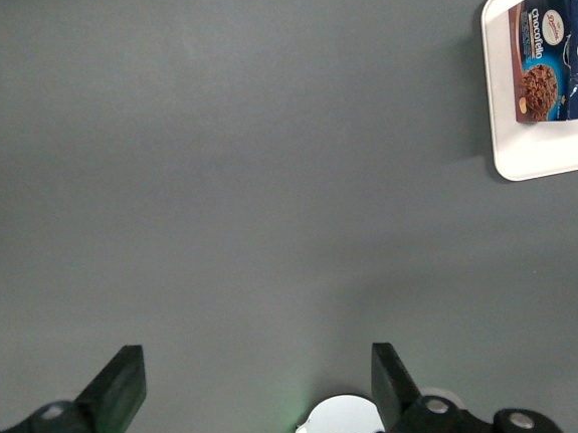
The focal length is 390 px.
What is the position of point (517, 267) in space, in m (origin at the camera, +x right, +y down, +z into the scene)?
(0.333, 0.075, 0.570)

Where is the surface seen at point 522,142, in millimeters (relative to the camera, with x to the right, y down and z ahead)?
(310, -99, 521)

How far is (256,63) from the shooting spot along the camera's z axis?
510mm

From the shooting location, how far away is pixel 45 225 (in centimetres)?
58.0

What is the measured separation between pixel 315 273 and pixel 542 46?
39.1cm

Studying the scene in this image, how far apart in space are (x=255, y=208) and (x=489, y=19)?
38.5 cm

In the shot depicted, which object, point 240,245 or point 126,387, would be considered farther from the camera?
point 240,245

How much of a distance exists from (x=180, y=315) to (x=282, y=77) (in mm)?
396

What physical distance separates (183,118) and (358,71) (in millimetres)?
242

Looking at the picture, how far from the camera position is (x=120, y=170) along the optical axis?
0.557 meters

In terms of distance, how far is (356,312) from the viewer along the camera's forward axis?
1.978ft

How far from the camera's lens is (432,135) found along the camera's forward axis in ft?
1.718

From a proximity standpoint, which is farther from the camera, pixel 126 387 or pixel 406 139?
pixel 406 139

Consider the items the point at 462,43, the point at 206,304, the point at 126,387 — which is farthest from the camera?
the point at 206,304

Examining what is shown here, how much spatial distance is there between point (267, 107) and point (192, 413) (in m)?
0.525

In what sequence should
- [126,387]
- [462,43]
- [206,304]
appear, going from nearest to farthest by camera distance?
[126,387] → [462,43] → [206,304]

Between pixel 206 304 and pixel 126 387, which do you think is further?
pixel 206 304

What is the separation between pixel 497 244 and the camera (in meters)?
0.561

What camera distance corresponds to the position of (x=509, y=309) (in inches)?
23.19

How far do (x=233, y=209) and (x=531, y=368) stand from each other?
0.526 m

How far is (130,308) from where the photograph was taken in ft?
2.027

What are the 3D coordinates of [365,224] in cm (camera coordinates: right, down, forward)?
(11.0, 1.2, 56.4)

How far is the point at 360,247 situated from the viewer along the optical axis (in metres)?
0.575
